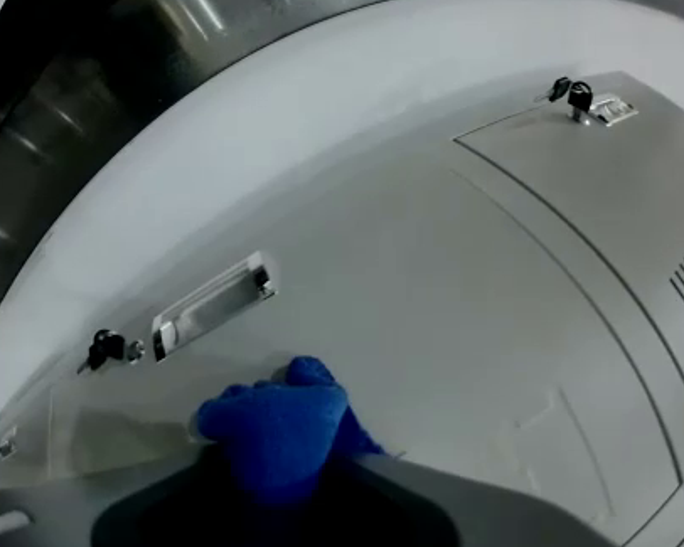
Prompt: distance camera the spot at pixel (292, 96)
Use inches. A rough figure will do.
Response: Close to 8 in.

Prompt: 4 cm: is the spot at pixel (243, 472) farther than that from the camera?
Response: Yes

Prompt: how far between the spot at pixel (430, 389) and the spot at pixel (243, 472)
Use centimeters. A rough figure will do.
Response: ~9 cm

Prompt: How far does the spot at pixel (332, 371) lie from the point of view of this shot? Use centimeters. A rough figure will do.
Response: Its depth is about 12 cm.

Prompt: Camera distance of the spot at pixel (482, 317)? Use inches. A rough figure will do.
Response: I'd say 5 in.

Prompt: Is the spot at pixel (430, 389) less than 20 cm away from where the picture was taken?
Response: Yes

